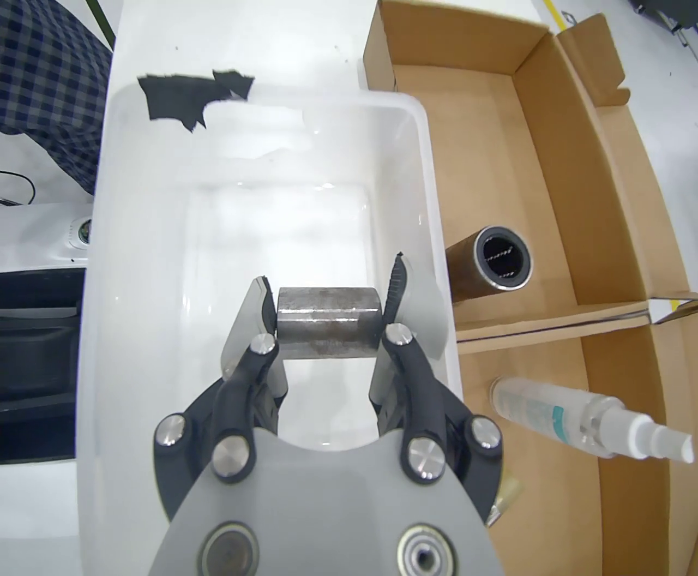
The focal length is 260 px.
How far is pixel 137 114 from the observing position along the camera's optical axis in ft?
0.55

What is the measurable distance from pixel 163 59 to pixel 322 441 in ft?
1.34

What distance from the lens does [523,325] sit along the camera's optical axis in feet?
0.61

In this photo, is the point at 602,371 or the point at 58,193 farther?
the point at 58,193

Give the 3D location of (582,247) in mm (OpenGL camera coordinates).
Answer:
(252, 28, -251)

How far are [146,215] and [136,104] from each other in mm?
83

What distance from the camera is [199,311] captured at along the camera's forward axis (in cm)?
22.0

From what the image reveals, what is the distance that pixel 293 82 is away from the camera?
275mm

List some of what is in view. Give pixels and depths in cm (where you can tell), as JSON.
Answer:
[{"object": "dark sleeve", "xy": [491, 262]}, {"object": "spray bottle", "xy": [550, 415], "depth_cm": 17.2}, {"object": "cardboard box", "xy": [546, 179], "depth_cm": 28.5}, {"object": "clear plastic bin", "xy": [431, 179]}, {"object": "short metal cylinder", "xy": [326, 322], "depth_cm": 11.1}]

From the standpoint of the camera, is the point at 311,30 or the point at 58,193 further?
the point at 58,193

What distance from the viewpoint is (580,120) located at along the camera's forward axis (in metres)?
0.24

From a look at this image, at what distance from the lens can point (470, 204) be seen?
272 millimetres

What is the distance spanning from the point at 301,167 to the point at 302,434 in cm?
23.6

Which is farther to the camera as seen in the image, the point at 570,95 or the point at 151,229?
the point at 570,95

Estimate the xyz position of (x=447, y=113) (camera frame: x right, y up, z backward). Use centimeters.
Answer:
(12.6, 18.7, -29.1)

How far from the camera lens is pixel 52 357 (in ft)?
1.48

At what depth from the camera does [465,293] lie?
207mm

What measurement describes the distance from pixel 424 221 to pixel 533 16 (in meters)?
0.49
